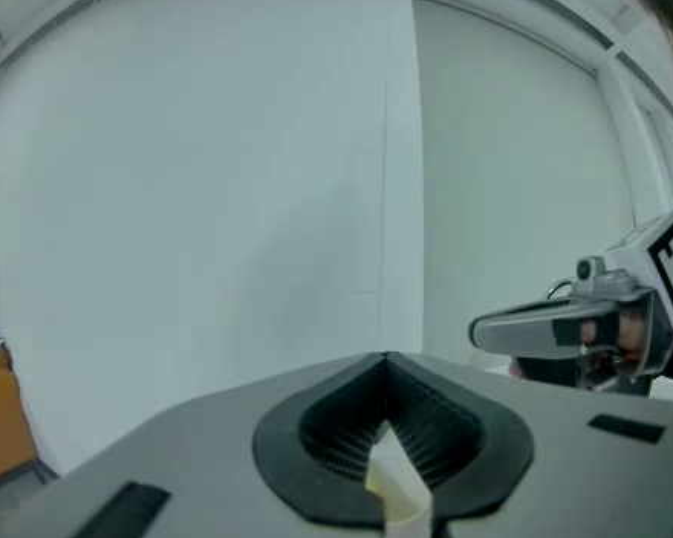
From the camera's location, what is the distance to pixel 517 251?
0.629 meters

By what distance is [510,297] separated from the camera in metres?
0.627

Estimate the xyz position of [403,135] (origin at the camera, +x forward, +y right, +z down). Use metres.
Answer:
(0.483, 0.152, -0.326)

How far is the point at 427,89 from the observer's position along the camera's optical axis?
25.15 inches

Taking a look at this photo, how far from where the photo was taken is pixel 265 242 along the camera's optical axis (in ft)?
1.591

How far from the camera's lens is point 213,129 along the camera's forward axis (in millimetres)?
494

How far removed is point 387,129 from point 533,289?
0.726 m

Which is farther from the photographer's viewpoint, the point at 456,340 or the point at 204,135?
the point at 456,340

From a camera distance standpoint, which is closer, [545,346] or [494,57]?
[545,346]

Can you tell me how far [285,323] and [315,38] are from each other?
78.0 cm

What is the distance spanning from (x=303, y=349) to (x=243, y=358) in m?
0.132

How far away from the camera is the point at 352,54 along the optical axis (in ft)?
1.607

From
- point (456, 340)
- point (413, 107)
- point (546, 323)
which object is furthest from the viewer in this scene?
point (456, 340)

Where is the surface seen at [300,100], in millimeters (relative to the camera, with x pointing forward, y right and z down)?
(490, -106, -413)

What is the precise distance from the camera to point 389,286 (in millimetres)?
479

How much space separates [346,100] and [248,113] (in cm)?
24.6

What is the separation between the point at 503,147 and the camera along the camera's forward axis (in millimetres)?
633

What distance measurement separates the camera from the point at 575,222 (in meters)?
0.628

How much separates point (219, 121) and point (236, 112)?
4.8 centimetres

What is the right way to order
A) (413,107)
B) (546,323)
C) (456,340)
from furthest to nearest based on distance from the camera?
(456,340) → (413,107) → (546,323)

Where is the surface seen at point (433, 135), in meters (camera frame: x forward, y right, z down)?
(0.635, 0.309, -0.445)

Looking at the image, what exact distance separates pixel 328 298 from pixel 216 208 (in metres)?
0.316
